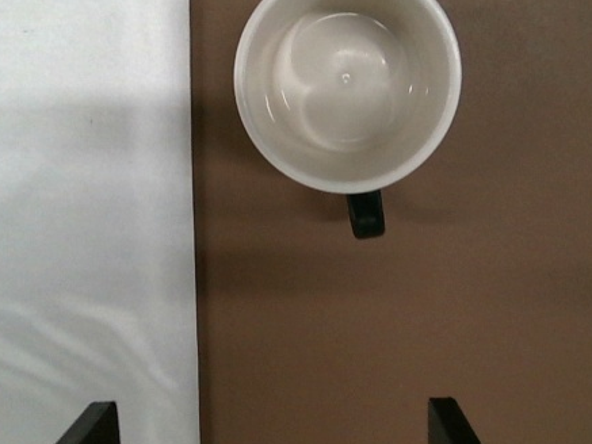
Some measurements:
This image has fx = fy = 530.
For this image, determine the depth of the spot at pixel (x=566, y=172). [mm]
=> 301 mm.
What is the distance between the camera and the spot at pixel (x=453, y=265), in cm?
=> 32.3 cm.
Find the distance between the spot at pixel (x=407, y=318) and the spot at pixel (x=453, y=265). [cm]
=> 4.5 cm.
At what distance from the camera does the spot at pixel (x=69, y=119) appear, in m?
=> 0.321 m.
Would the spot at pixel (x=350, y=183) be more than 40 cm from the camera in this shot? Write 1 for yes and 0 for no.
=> 0
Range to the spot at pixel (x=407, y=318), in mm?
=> 336 mm.
